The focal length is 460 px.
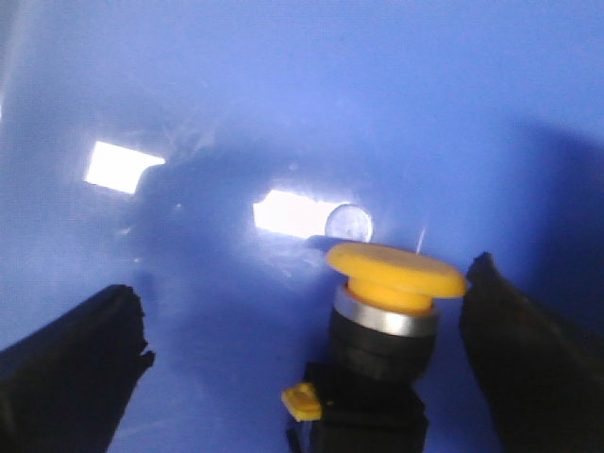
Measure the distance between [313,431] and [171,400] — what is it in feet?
0.152

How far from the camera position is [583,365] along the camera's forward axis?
0.068 metres

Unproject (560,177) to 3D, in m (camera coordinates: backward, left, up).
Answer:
(-0.162, -0.089, 0.010)

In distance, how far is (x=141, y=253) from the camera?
138mm

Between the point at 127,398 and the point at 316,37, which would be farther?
the point at 316,37

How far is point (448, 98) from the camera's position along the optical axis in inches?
6.12

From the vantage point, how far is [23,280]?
13.2 centimetres

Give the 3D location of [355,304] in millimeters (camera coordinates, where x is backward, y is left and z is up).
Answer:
(-123, -14, -26)

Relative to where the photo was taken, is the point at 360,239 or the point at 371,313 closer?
the point at 371,313

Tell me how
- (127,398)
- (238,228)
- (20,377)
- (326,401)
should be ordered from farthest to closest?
(238,228) → (326,401) → (127,398) → (20,377)

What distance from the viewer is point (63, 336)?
7.5cm

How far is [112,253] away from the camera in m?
0.137

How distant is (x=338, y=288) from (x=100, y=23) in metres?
0.103

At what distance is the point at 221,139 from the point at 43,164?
0.050 meters

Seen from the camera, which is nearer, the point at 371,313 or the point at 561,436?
the point at 561,436

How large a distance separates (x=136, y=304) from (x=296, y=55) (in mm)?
89

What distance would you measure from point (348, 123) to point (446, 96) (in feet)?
0.115

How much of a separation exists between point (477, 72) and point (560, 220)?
59 mm

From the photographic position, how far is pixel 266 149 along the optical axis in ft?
0.475

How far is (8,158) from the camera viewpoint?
0.130m

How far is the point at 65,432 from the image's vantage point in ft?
0.243

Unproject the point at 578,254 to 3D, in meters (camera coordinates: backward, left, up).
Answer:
(-0.163, -0.096, -0.017)

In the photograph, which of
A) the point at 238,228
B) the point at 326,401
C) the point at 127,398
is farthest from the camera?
the point at 238,228
